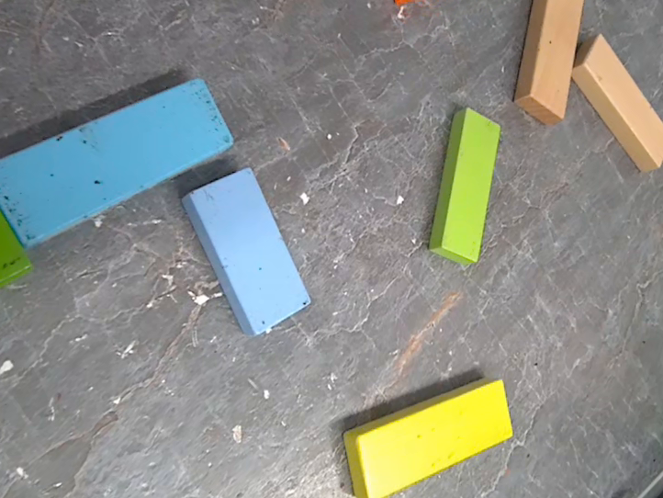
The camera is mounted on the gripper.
1. What's the minimum gripper opening that fits around the yellow block at pixel (399, 449)? Tell me briefly.
3.2 cm wide.
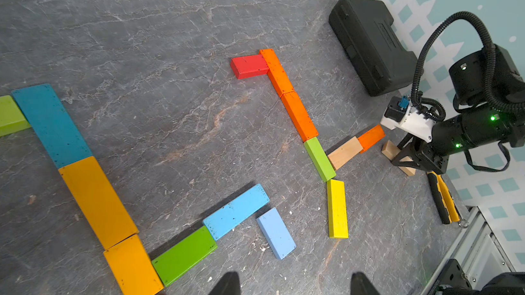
2. What's the minimum gripper opening that fits around the green block at pixel (175, 261)? Tell me briefly.
2.9 cm wide.
